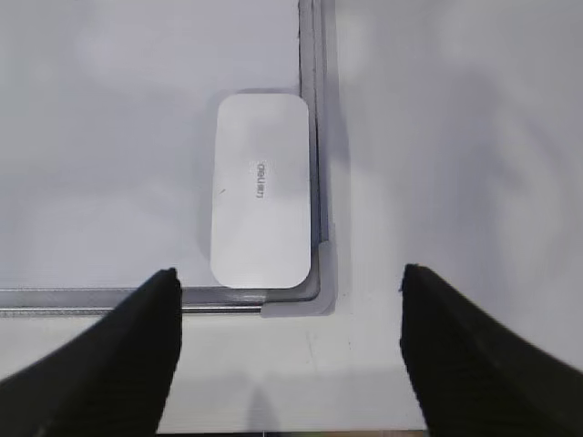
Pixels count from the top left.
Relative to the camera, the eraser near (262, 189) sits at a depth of 28.7 centimetres.
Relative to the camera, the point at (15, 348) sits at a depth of 29.0 centimetres.
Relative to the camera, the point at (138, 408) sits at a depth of 9.1 centimetres.
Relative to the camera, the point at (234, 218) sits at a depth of 28.4 centimetres.
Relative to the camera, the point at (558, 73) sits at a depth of 34.9 centimetres.
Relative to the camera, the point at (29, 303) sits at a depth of 29.2 centimetres.
